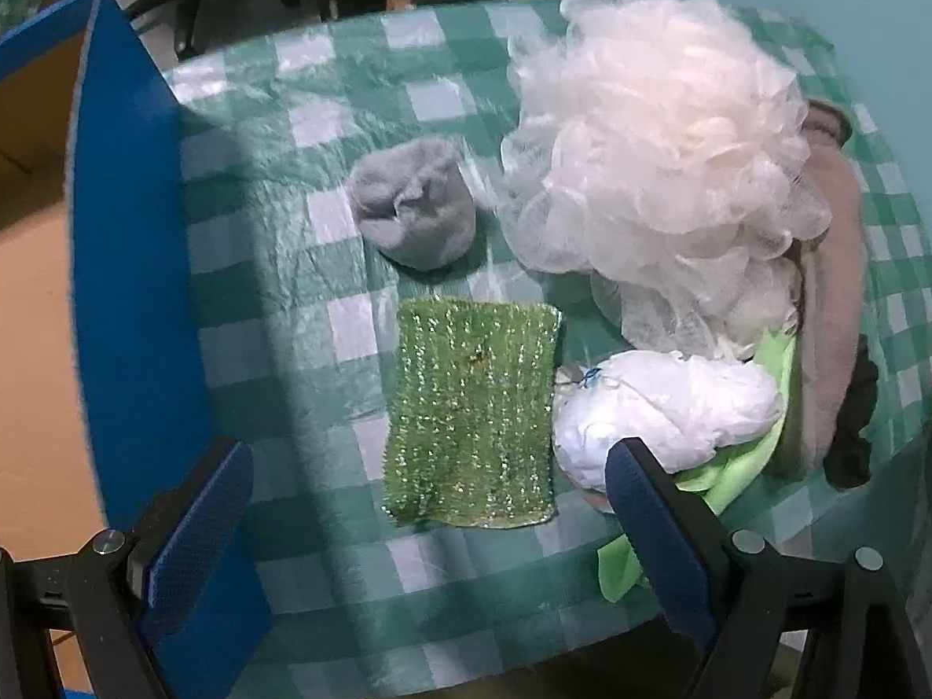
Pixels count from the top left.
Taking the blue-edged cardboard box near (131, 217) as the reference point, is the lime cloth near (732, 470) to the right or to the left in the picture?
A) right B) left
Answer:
A) right
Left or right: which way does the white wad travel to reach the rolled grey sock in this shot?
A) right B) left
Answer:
B) left
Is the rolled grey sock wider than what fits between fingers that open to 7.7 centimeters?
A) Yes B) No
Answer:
B) No
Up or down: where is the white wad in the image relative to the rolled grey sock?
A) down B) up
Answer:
A) down
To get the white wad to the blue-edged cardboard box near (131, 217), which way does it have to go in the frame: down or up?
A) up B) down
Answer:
A) up
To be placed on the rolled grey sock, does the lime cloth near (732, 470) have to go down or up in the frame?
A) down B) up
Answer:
B) up
